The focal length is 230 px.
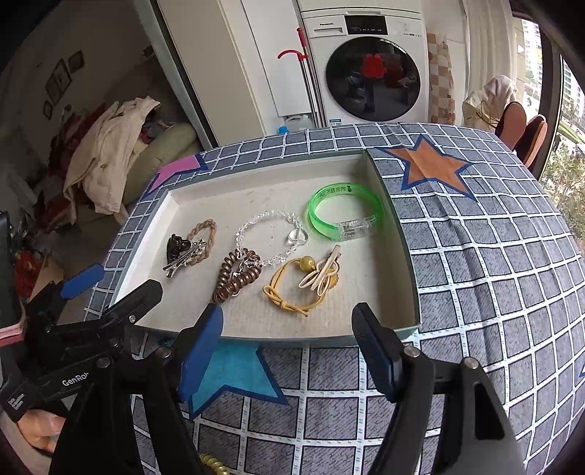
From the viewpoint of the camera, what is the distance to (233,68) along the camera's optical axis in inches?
26.60

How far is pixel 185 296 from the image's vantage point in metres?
0.212

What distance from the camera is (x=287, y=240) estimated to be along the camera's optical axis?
0.730 feet

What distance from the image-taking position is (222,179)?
0.286 meters

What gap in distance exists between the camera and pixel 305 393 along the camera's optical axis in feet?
0.454

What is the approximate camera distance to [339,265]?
18.5cm

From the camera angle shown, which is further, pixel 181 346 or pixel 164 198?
pixel 164 198

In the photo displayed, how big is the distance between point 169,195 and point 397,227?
1.009 feet

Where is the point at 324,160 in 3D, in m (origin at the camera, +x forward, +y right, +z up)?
(0.255, 0.046, 0.108)

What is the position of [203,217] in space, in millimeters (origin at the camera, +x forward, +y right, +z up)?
(282, -110, 43)

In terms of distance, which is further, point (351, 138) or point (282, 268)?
point (351, 138)

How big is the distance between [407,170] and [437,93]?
1.133 m

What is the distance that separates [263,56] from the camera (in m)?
0.837

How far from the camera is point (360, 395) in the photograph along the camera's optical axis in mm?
128

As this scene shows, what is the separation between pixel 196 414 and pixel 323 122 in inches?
48.16

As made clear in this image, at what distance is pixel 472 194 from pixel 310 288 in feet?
0.771

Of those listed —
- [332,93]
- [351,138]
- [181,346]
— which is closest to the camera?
[181,346]

